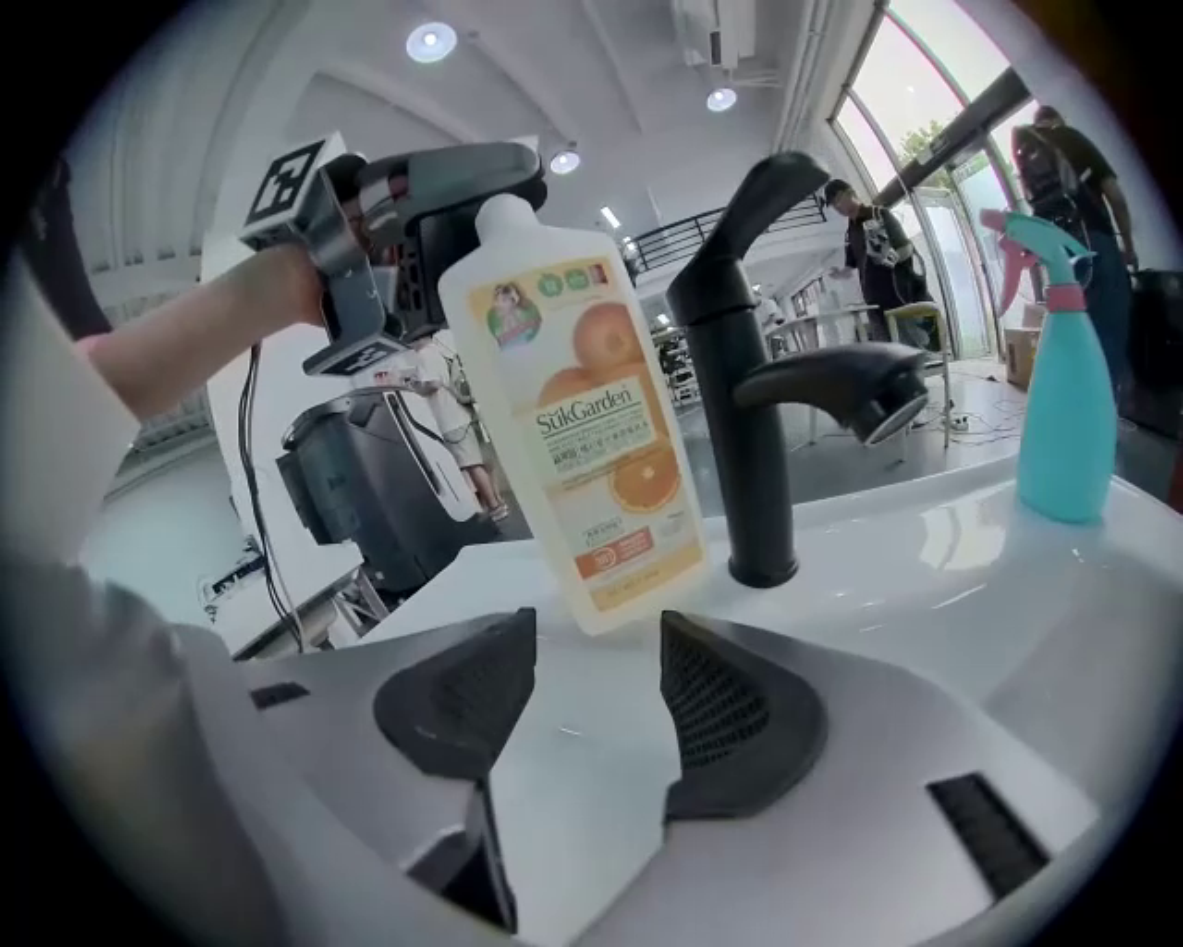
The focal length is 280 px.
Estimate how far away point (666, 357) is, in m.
5.201
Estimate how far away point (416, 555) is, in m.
1.105
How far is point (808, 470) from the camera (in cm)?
123.1
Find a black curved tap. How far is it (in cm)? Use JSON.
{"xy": [762, 370], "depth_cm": 10.1}
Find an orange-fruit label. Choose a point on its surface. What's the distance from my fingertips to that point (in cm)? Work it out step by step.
Where the fingertips would meet: at (579, 609), depth ≈ 10.7 cm
Orange-fruit label: at (579, 417), depth ≈ 13.5 cm
Ahead = object depth - fingertip depth = 13.5 - 10.7 = 2.8 cm
Right of the fingertips ≈ -0.2 cm
Down from the fingertips ≈ -8.4 cm
Distance = √(ahead² + right² + down²) = √(2.8² + (-0.2)² + (-8.4)²) = 8.9 cm
